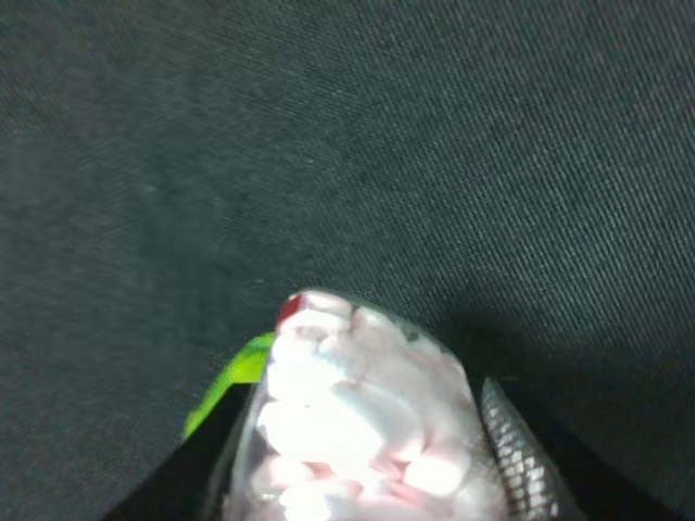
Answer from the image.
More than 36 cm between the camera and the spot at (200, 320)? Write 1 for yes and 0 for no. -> 0
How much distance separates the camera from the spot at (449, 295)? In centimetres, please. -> 22.6
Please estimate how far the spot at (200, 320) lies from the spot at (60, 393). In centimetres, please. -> 6.0
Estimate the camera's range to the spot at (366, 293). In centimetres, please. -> 22.6
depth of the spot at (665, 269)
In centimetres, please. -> 22.2
